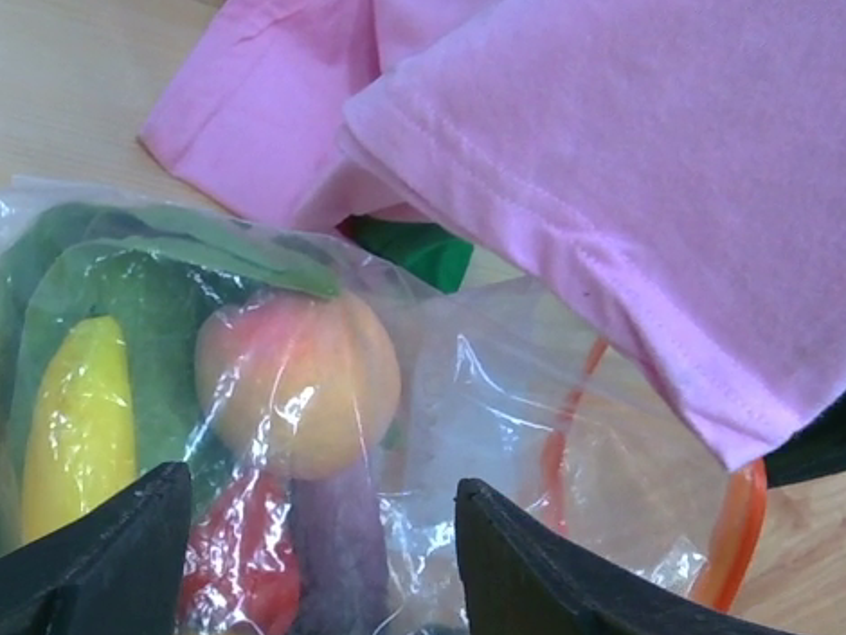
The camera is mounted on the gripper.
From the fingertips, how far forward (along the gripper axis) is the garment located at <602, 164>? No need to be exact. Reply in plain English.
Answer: 7 centimeters more.
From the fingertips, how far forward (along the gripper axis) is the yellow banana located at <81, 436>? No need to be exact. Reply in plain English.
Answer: 3 centimeters more.
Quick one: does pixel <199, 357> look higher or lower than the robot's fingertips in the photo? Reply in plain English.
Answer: In the photo, pixel <199, 357> appears higher than the robot's fingertips.
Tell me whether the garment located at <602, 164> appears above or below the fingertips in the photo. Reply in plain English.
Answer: The garment located at <602, 164> appears above the fingertips in the photo.
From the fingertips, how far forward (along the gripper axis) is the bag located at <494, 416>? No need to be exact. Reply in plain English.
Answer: 6 centimeters more.
